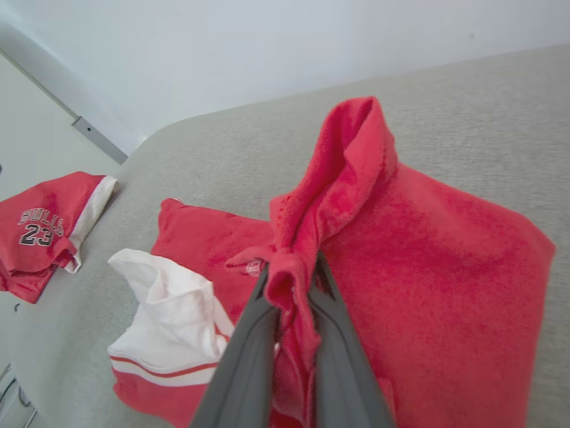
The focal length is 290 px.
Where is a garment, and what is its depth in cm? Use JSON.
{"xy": [41, 222], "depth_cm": 40.3}
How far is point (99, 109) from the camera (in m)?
1.109
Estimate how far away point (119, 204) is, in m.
0.458
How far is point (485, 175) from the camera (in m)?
0.185
